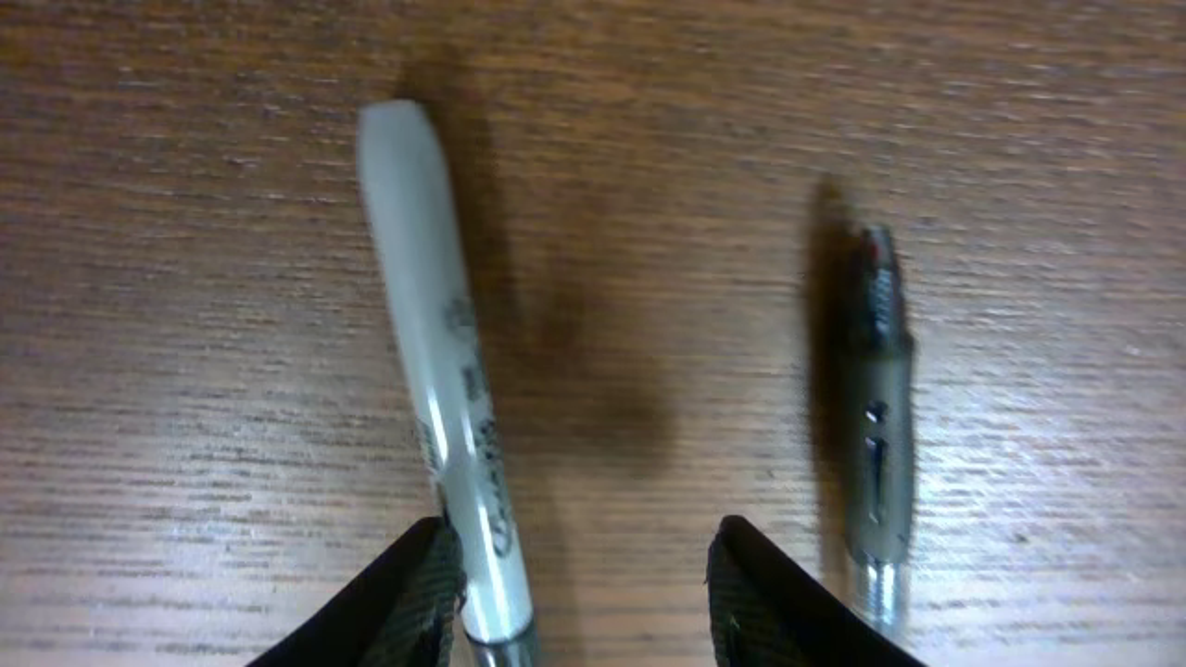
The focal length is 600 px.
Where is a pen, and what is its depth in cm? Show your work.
Position in the image: (879, 343)
Edges: (843, 432), (911, 431)
Size in pixels = √((911 − 843)² + (432 − 431)²) = 68 px
Real size ≈ 1.0 cm
Depth = focal length × real size / size in pixels = 600 × 1.0 / 68 = 8.8 cm
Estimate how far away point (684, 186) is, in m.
0.09
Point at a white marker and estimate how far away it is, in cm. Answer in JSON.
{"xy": [401, 156], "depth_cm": 7.8}
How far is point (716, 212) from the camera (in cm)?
8.8
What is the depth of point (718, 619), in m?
0.09
